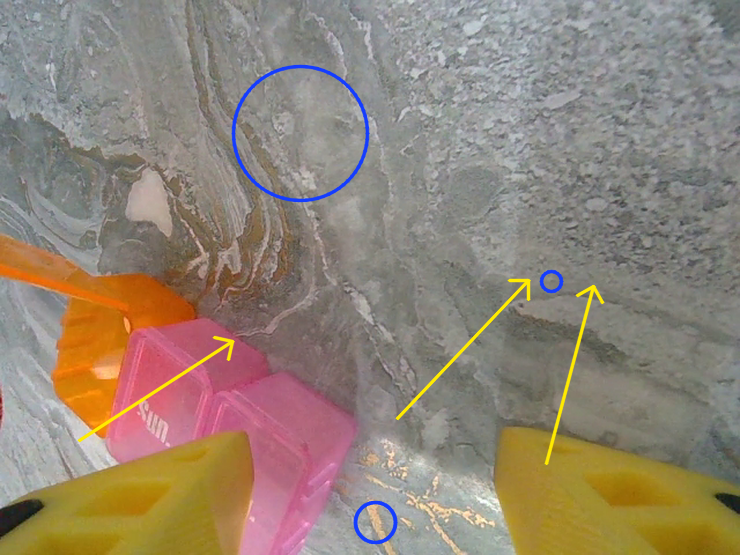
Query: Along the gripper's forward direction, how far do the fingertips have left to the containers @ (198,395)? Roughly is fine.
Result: 1 centimetre
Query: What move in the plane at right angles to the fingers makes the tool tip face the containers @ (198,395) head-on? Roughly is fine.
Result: 4 centimetres to the left / 1 centimetre up
